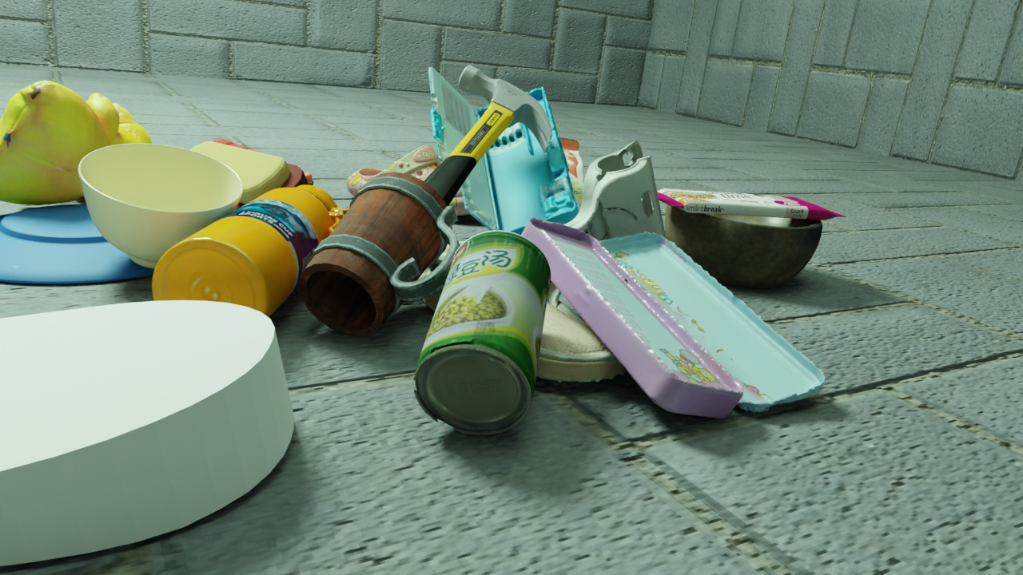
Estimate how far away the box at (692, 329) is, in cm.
53.9
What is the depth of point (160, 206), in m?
0.56
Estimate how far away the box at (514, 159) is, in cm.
83.8
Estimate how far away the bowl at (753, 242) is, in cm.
79.7
